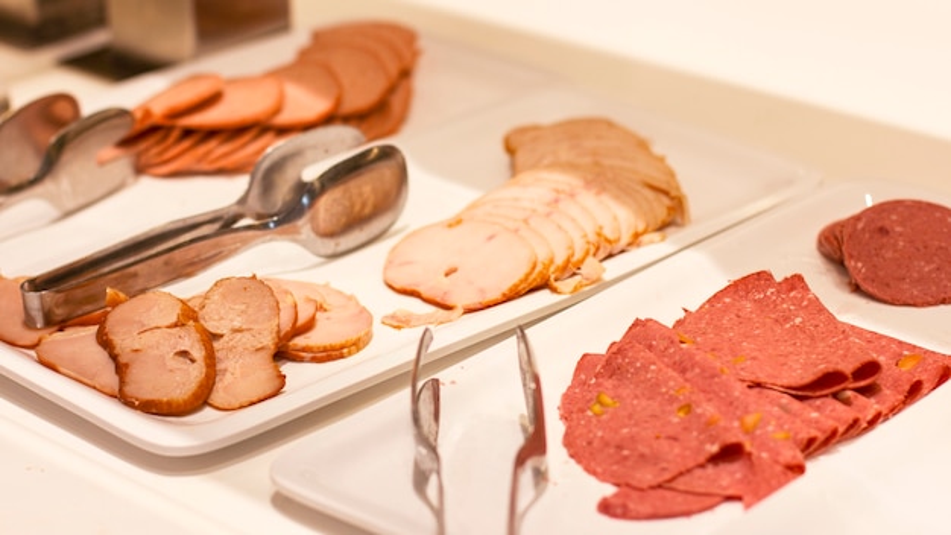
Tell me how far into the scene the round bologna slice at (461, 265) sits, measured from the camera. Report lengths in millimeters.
Approximately 1028 millimeters.
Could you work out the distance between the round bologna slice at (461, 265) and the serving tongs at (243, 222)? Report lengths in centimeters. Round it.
They're about 14 centimeters apart.
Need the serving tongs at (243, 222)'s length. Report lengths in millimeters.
It comes to about 210 millimeters.
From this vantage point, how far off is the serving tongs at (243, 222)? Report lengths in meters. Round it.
It's roughly 1.10 meters from the lens.
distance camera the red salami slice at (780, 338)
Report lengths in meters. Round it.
The camera is 0.95 meters from the red salami slice at (780, 338).
